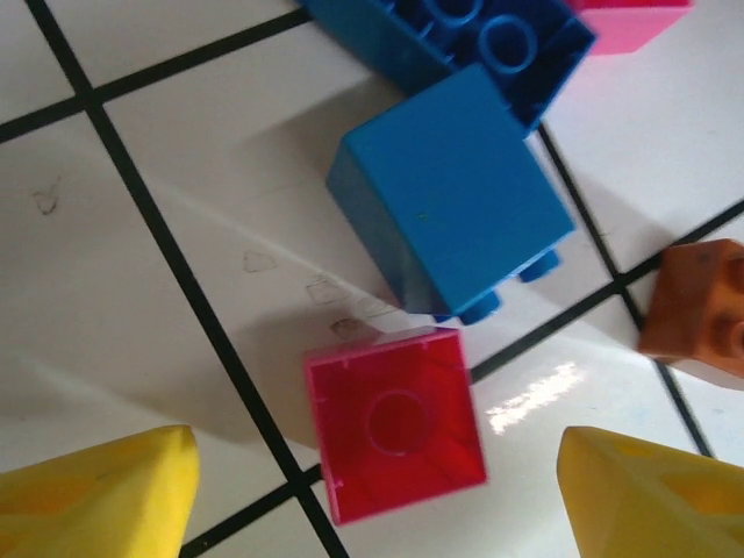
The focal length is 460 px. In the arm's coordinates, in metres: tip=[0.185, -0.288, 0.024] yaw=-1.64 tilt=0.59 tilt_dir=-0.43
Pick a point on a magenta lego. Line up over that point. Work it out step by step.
Magenta lego: pixel (395, 424)
Going straight down, the gripper lands at: (376, 449)
Gap right in the picture: about 0.003 m
Gap up in the picture: about 0.005 m
Picture right, in the arm's axes = (cos(yaw), sin(yaw)) = (cos(-1.64), sin(-1.64)) = (-0.069, -0.998)
Picture up, in the arm's axes = (-sin(yaw), cos(yaw)) = (0.998, -0.069)
Move = gap right * picture right + gap up * picture up = 0.003 * (-0.069, -0.998) + 0.005 * (0.998, -0.069) = (0.005, -0.003) m
New position = tip + move = (0.185, -0.288) + (0.005, -0.003) = (0.190, -0.291) m
Distance to move = sqrt(0.005^2 + (-0.003)^2) = 0.006 m
Already lined up (within 0.02 m)? 0.006 < 0.02, so yes
